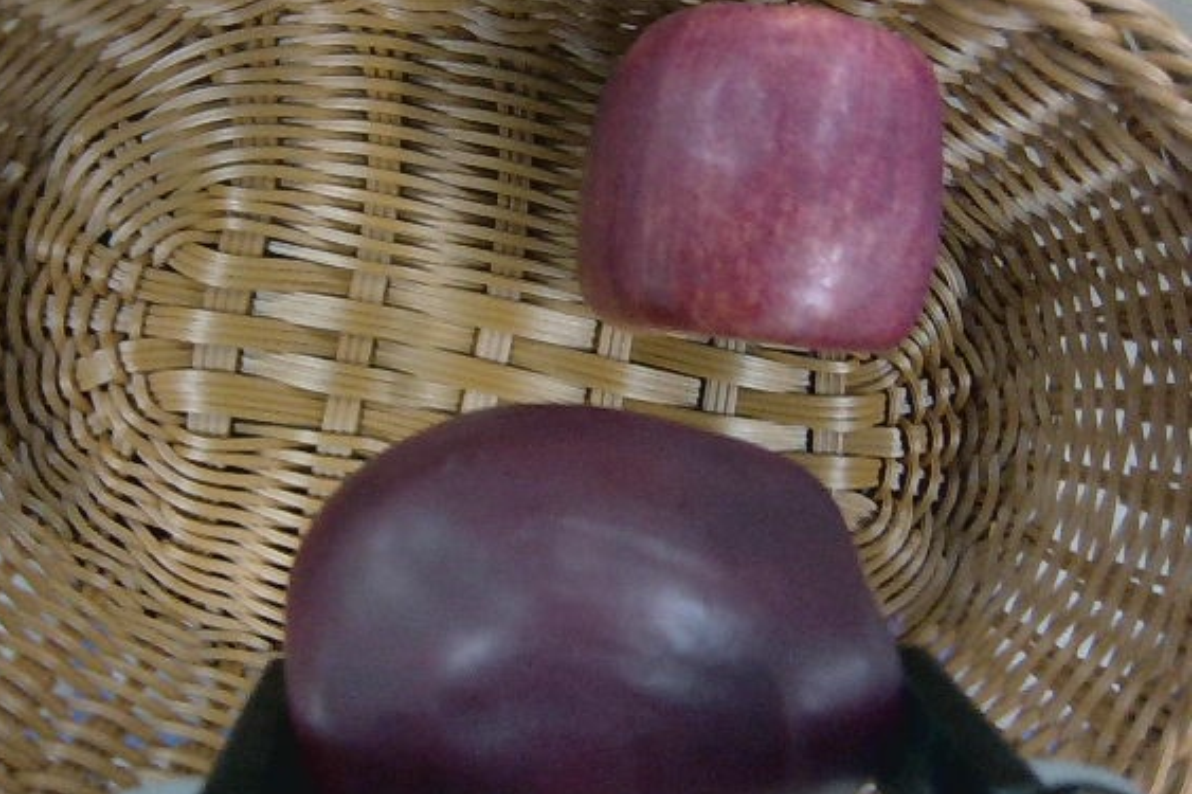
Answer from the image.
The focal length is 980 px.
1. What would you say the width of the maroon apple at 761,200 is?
3 inches
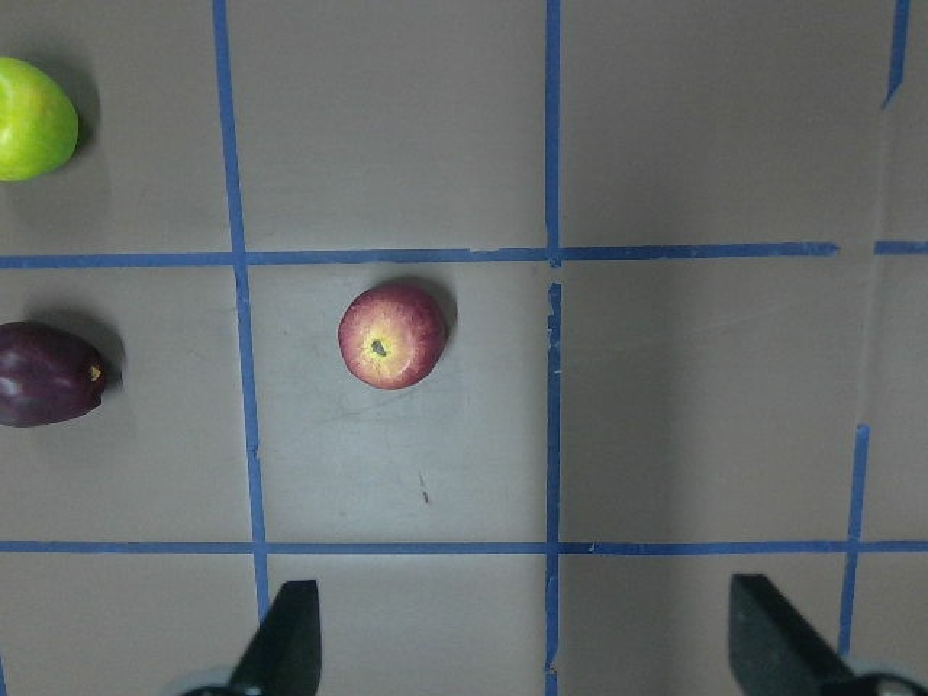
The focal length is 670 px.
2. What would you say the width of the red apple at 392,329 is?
3 inches
